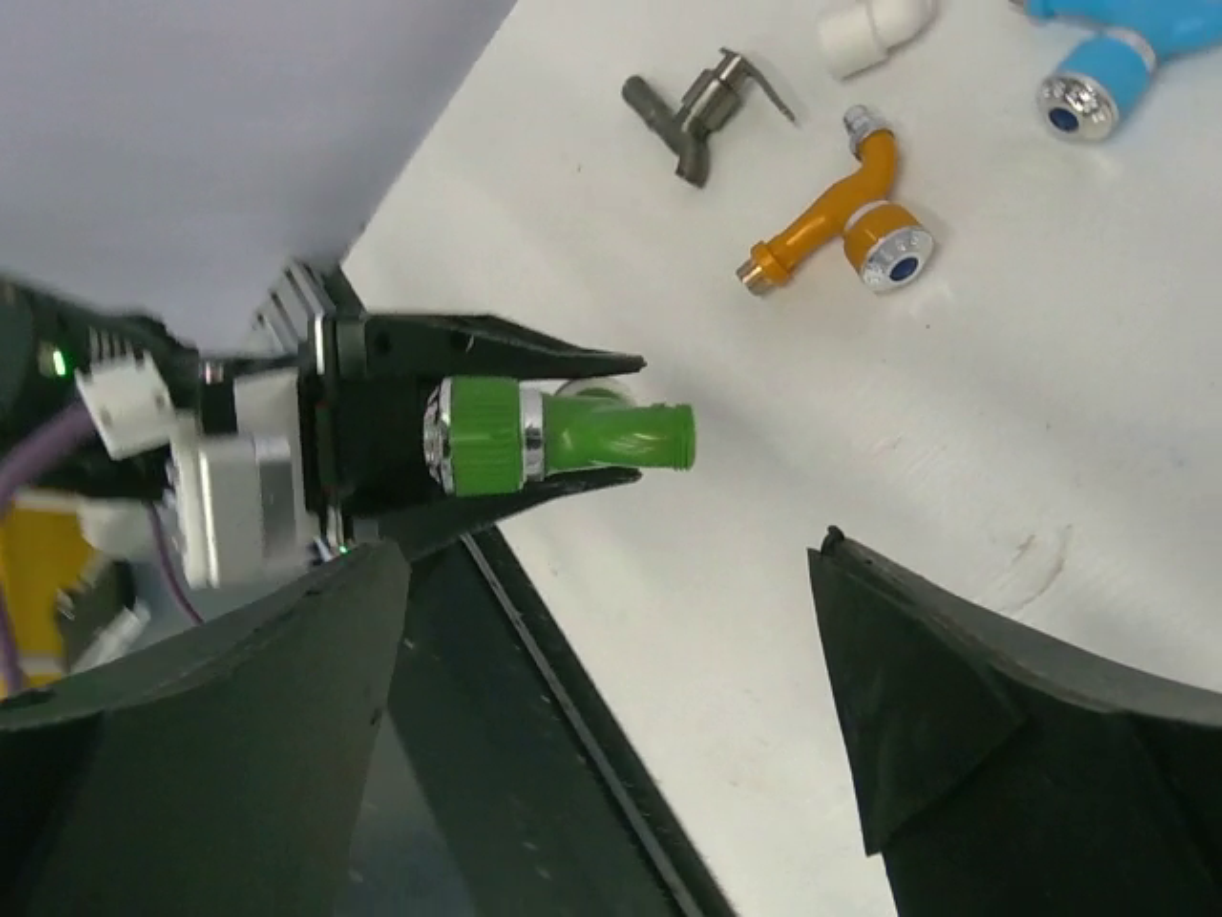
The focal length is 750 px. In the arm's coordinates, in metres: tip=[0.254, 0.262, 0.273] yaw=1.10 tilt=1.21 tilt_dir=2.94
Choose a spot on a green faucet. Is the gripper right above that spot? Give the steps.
Green faucet: pixel (573, 436)
Spot straight below the gripper: (936, 610)
Gap right in the picture ≈ -0.049 m
Gap up in the picture ≈ 0.045 m
Picture right, in the arm's axes = (cos(yaw), sin(yaw)) = (cos(1.10), sin(1.10)) = (0.454, 0.891)
Picture up, in the arm's axes = (-sin(yaw), cos(yaw)) = (-0.891, 0.454)
Move = gap right × picture right + gap up × picture up = -0.049 × (0.454, 0.891) + 0.045 × (-0.891, 0.454) = (-0.062, -0.023) m
Goal = tip + move = (0.254, 0.262) + (-0.062, -0.023) = (0.192, 0.239) m
Distance to move = √((-0.062)² + (-0.023)²) = 0.066 m
Lined up (within 0.02 m)? 0.066 ≥ 0.02, so no
